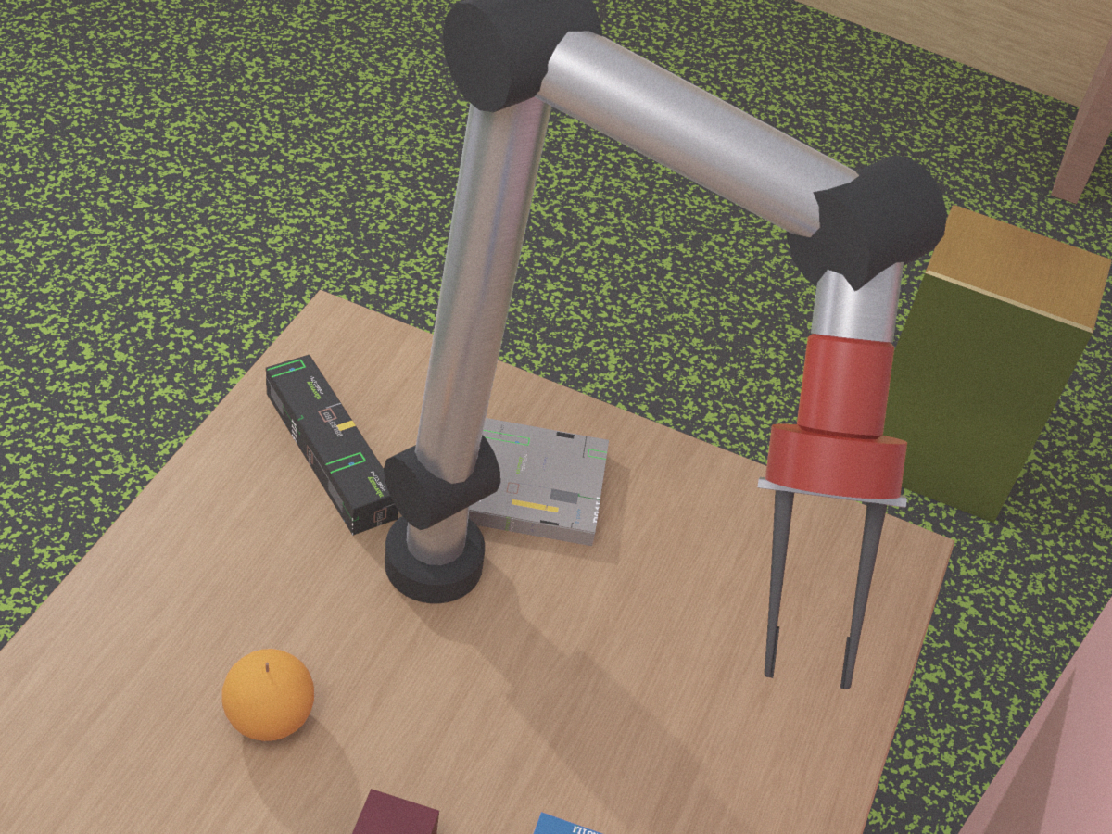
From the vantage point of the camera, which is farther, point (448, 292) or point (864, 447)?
point (448, 292)

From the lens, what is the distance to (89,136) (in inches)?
109.92

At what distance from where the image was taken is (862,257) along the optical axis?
2.871ft

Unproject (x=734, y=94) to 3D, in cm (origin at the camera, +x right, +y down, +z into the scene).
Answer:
(38.2, -68.9, 315.3)

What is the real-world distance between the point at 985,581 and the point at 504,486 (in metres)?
1.184

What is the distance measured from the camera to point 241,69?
118.24 inches

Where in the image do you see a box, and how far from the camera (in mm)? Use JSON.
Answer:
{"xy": [331, 444], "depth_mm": 1355}

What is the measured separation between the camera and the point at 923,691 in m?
2.134

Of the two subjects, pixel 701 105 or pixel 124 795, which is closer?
pixel 701 105

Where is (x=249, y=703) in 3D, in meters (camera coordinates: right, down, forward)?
(-0.236, 0.221, 1.136)

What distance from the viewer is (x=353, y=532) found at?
52.34 inches

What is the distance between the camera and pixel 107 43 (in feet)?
9.876

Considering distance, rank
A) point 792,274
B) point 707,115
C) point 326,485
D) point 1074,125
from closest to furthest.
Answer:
1. point 707,115
2. point 326,485
3. point 792,274
4. point 1074,125

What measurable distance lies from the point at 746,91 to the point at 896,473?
2.394m

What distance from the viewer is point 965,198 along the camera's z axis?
299.1 cm

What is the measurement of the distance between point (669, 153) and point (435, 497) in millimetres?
409

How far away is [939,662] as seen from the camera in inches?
85.61

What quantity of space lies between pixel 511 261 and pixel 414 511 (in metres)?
0.283
